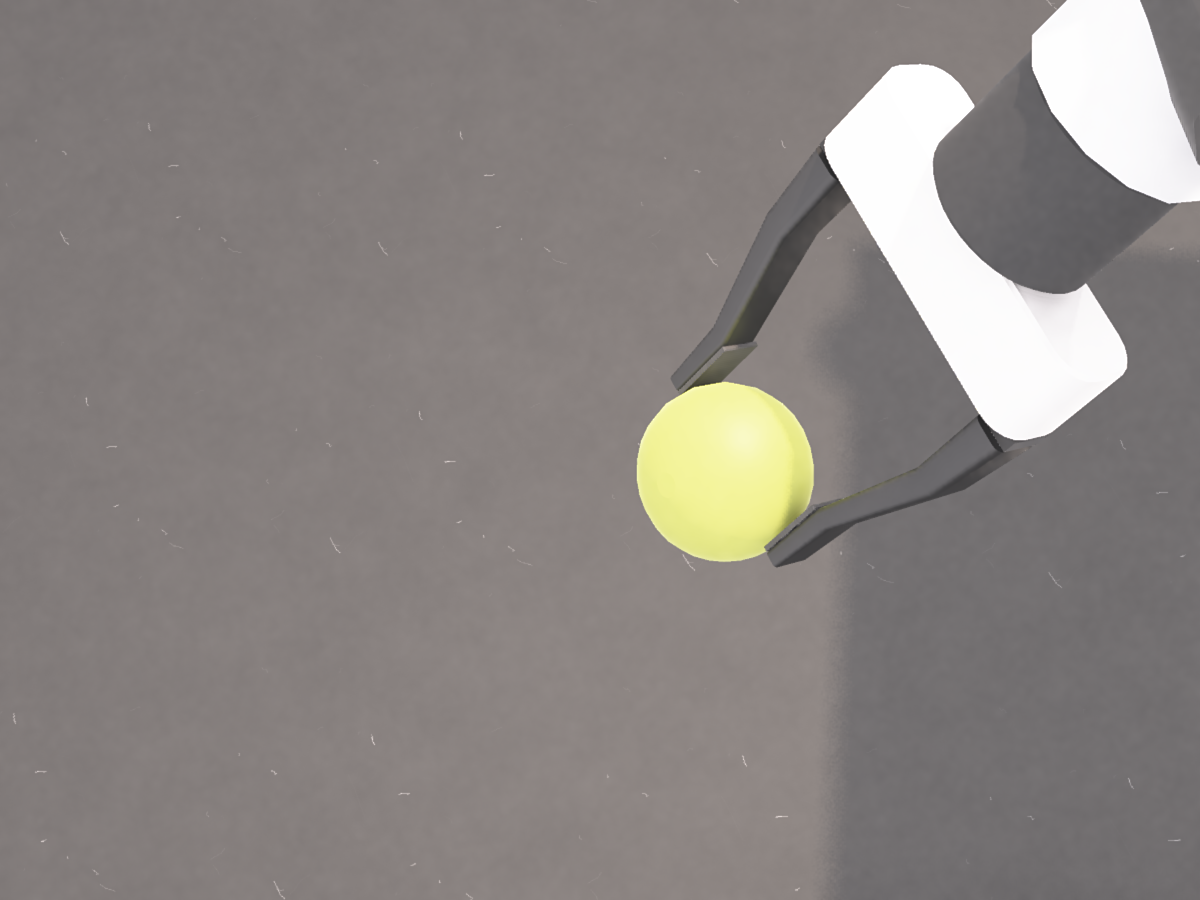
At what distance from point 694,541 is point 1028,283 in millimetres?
166

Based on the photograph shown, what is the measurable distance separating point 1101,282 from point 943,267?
139.1 centimetres

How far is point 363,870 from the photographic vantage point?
1.819 meters

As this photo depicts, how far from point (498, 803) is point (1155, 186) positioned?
1.284m

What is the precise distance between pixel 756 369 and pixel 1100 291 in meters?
0.325

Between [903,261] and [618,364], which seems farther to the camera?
[618,364]

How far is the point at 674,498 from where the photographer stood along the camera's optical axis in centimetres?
77.2

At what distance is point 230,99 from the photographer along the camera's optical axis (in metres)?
2.211

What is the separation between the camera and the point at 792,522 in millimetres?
767

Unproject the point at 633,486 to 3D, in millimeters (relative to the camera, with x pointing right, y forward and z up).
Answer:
(30, 1969, -33)

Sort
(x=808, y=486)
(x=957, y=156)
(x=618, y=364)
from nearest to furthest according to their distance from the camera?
(x=957, y=156)
(x=808, y=486)
(x=618, y=364)

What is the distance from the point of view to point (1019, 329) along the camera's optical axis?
672 mm

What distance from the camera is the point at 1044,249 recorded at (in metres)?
0.658

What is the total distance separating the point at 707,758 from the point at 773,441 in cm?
110.6

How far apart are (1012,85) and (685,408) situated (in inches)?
7.07

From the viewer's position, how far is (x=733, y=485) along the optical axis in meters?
0.762

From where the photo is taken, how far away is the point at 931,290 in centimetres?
69.5

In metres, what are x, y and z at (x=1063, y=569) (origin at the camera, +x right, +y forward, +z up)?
(0.398, 1.899, -0.103)

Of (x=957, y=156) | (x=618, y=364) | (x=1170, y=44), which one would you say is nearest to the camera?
(x=1170, y=44)

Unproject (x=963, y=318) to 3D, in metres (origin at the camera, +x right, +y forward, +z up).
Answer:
(0.113, 0.687, 0.041)

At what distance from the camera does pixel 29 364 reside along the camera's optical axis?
2.080 m

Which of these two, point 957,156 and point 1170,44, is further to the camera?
point 957,156

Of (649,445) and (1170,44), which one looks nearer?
(1170,44)
